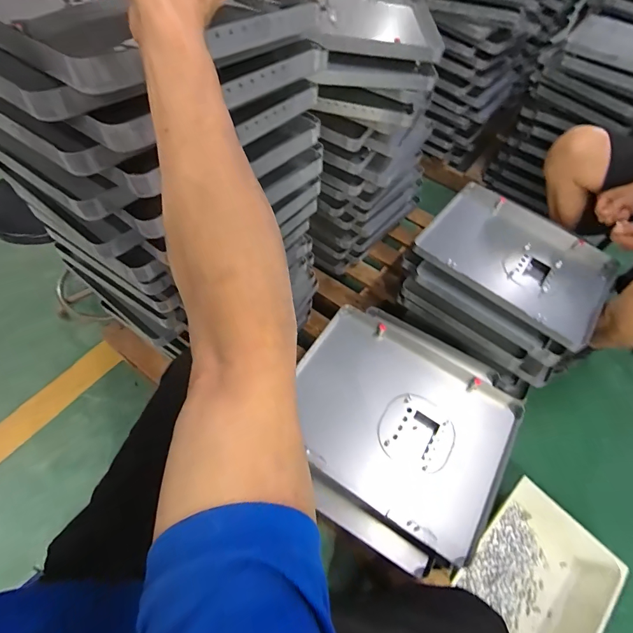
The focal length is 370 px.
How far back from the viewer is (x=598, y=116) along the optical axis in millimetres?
1171

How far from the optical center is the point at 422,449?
753mm

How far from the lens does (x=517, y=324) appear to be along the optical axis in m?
0.85

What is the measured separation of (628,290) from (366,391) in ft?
2.07

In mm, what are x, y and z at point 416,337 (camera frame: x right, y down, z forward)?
(246, 49, 880)

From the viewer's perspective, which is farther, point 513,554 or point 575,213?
point 575,213

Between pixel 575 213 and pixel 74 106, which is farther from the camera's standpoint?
pixel 575 213

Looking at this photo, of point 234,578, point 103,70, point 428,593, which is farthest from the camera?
point 428,593

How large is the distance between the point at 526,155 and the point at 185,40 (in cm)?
154.7

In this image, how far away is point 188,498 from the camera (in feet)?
0.58

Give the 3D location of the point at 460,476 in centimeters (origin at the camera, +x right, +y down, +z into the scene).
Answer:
(27.8, 30.6, 69.9)

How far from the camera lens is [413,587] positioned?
0.62m

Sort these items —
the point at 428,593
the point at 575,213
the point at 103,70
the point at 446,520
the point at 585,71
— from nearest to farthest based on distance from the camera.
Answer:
1. the point at 103,70
2. the point at 428,593
3. the point at 446,520
4. the point at 575,213
5. the point at 585,71

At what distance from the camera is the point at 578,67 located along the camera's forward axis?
1.16 metres

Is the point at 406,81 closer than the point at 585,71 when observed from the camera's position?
Yes

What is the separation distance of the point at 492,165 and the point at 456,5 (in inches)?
23.03

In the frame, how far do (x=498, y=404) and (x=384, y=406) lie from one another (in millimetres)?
254

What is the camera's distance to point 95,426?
1077 millimetres

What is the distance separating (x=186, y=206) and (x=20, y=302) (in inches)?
57.26

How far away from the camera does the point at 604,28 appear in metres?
1.18

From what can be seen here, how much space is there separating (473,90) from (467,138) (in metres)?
0.19

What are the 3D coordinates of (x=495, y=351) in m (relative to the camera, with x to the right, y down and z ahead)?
(0.448, 0.087, 0.895)

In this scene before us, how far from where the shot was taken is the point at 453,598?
0.57 metres
